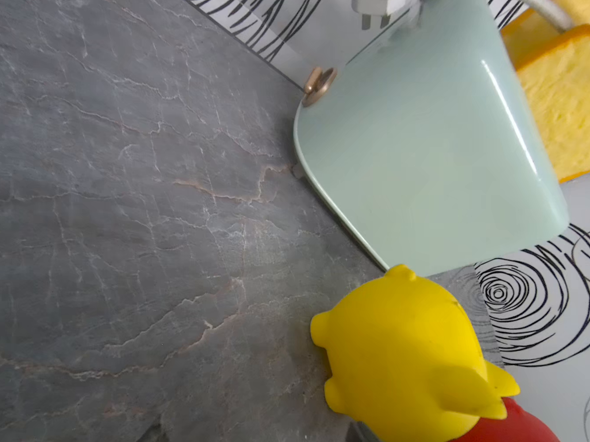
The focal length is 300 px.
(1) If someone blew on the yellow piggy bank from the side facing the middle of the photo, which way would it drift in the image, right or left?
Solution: right
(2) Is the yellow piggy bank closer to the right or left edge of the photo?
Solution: right
